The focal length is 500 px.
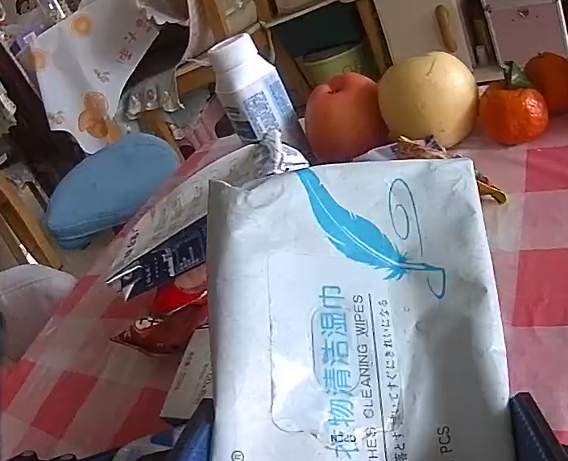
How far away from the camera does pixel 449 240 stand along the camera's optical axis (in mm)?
140

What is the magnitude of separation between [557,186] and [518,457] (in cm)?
23.6

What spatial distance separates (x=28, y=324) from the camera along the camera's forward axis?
57.0 centimetres

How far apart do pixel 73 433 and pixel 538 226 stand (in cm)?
33.2

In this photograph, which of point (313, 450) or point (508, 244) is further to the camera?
point (508, 244)

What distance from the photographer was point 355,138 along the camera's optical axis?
0.398 m

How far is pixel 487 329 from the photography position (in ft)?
0.396

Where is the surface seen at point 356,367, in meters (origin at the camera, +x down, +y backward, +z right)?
(0.034, -0.118, 0.018)

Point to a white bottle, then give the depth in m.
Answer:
(252,92), 0.404 m

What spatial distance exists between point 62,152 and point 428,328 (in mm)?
1657

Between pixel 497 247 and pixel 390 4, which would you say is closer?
pixel 497 247

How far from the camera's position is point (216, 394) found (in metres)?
0.112

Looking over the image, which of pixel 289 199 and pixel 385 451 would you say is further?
pixel 289 199

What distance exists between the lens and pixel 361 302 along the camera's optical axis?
0.128m

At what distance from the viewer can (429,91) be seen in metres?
0.340

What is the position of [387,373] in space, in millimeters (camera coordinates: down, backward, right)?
(36, -117, 25)

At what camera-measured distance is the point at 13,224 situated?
1.939 m

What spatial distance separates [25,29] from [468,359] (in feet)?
5.572
